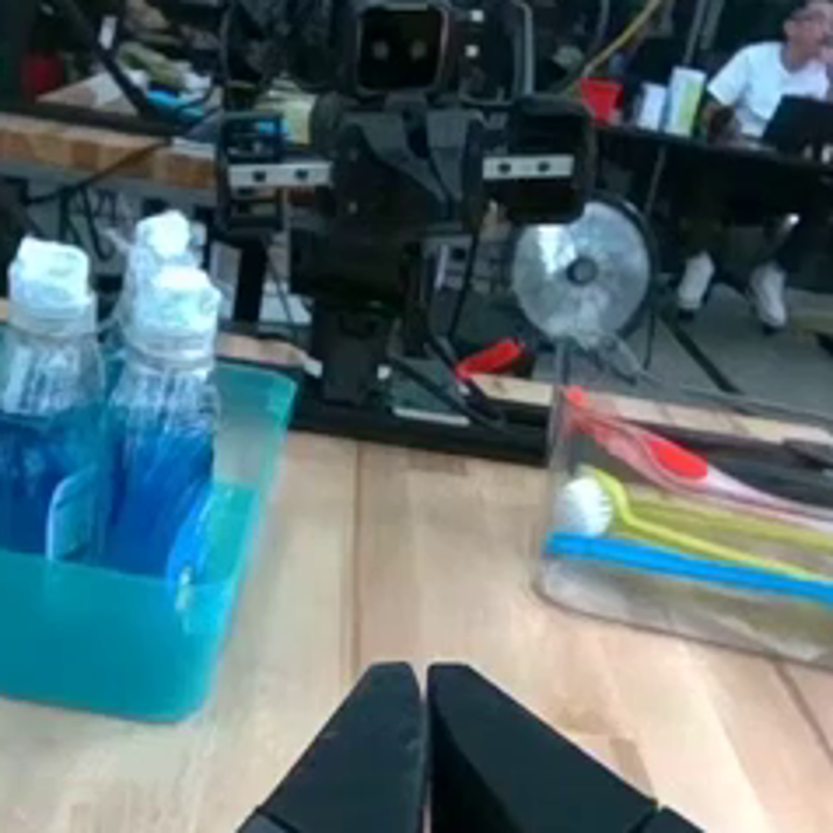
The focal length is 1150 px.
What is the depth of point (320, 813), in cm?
7.6
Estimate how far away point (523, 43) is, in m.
0.546
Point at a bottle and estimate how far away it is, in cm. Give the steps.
Pixel: (43, 505)
Opposite edges: (38, 553), (65, 246)
Size in the image = sqrt((65 - 38)^2 + (553 - 246)^2) = 308 px
True size ≈ 11.1 cm
Distance from the camera = focal length * true size / size in the image = 1150 * 11.1 / 308 = 41.4 cm
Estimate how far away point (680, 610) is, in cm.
57.5
